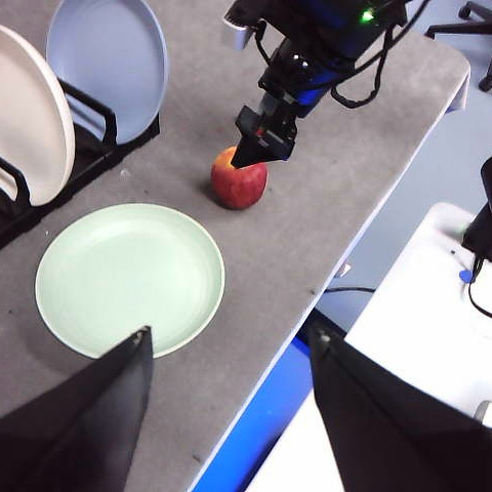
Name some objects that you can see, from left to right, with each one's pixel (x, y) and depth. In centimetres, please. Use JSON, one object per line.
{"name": "light green plate", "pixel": [113, 273], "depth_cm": 52.4}
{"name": "light blue plate", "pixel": [114, 51], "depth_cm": 60.0}
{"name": "red apple", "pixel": [237, 189], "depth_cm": 56.2}

